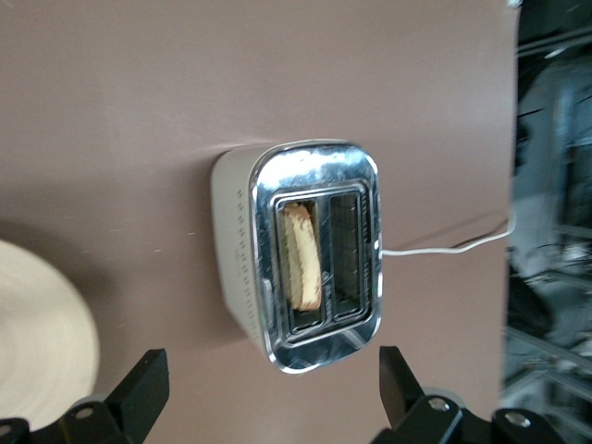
If you stretched a string from pixel x=284, y=205 straight to pixel x=212, y=142, how long would it be?
A. 57 centimeters B. 19 centimeters C. 11 centimeters D. 33 centimeters
Answer: B
If you stretched a string from pixel x=33, y=155 straight to pixel x=84, y=374, how long would it be?
A. 26 centimeters B. 46 centimeters
Answer: A
If you stretched a string from pixel x=82, y=352 straight to pixel x=429, y=265, how long would it be?
A. 30 centimeters B. 59 centimeters
Answer: B
Which object, pixel x=429, y=265 or pixel x=84, y=374, has more distance to the camera?
A. pixel x=84, y=374 B. pixel x=429, y=265
Answer: B
Pixel x=471, y=287 and pixel x=284, y=205: which one is nearer to the camera?
A. pixel x=471, y=287 B. pixel x=284, y=205
Answer: B
Find the distance between pixel x=212, y=142 and the camera.
A. 31 centimeters B. 48 centimeters
Answer: B
What's the depth to pixel x=82, y=352?
A. 41 centimeters B. 21 centimeters
Answer: A
